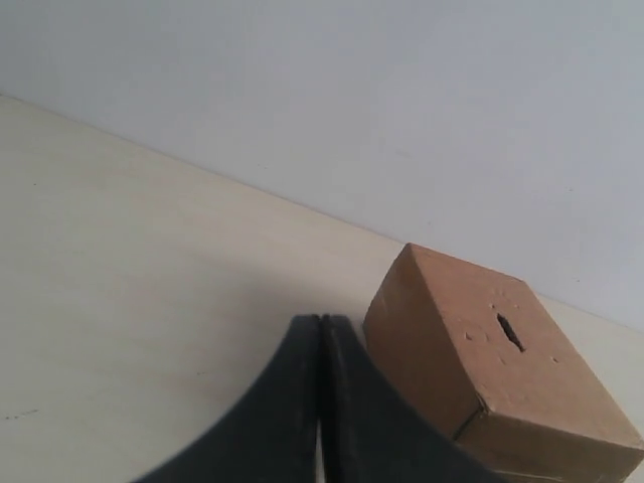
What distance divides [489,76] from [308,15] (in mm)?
233

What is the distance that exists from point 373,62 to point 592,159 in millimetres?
320

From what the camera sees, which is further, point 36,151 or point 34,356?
point 36,151

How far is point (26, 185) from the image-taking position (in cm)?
48.7

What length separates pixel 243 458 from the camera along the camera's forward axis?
6.2 centimetres

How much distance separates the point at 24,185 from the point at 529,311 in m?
0.487

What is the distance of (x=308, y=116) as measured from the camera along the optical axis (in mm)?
644

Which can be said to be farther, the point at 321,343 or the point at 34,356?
the point at 34,356

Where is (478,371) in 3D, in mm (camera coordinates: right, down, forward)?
(103, 99, 323)

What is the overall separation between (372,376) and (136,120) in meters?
0.636

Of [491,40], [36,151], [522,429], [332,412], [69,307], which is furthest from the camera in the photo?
[491,40]

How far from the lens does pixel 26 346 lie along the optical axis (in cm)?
33.3

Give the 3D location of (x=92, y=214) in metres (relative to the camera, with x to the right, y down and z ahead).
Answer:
(-0.223, -0.004, 0.488)

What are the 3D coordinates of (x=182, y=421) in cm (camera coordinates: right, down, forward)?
(-9.1, 13.4, 33.1)

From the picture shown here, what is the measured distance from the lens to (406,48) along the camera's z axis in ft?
1.967

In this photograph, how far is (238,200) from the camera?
2.087 ft

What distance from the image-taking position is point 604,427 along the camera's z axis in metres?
0.326

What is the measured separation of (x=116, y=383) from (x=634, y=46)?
650 mm

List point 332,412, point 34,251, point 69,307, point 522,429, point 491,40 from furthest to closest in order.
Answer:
1. point 491,40
2. point 34,251
3. point 69,307
4. point 522,429
5. point 332,412

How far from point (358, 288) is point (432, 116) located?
245mm

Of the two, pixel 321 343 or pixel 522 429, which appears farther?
pixel 522 429

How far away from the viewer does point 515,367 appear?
0.346 m

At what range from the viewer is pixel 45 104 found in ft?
2.112
